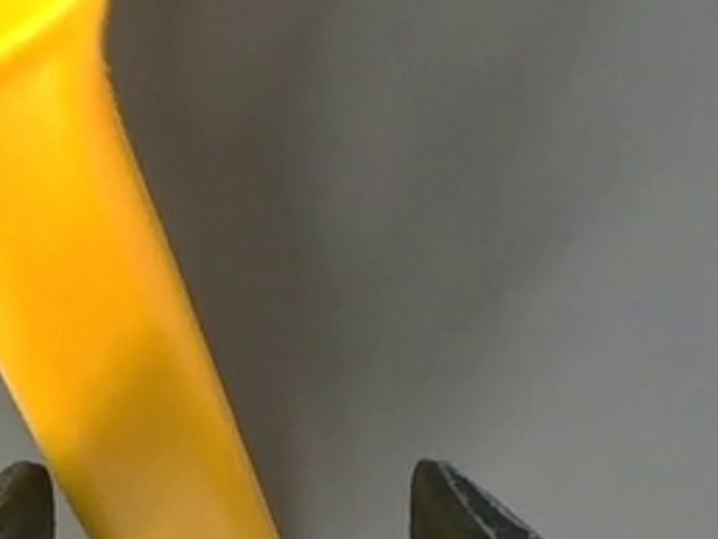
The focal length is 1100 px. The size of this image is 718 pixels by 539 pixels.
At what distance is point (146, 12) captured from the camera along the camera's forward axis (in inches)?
5.53

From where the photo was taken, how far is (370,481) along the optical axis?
0.17m

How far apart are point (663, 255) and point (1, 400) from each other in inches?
3.98

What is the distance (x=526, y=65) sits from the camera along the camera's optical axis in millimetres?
155

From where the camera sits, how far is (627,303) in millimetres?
172

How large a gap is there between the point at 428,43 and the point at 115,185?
5.3cm

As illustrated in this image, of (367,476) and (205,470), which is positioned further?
(367,476)

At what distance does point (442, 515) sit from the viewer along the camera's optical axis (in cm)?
12.9

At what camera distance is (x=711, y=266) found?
174 mm

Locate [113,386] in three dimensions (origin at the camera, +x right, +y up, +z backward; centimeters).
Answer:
(-2.9, -1.4, -12.7)

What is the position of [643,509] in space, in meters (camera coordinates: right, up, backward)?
(0.048, -0.041, -0.187)

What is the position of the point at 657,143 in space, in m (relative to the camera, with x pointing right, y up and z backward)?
(0.043, 0.018, -0.164)

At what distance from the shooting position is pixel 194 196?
15.0 centimetres

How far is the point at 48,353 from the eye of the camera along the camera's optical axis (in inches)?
4.84

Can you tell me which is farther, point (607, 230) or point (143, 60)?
point (607, 230)

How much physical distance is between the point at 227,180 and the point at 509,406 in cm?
5.8

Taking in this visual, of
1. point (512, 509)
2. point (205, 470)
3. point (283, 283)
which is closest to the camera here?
point (205, 470)

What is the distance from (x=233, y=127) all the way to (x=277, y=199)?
0.48 inches

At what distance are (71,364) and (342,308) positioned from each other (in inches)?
1.90

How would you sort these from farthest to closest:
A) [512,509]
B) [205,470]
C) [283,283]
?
[512,509], [283,283], [205,470]

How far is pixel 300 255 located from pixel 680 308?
61 millimetres

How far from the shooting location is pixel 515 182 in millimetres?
161
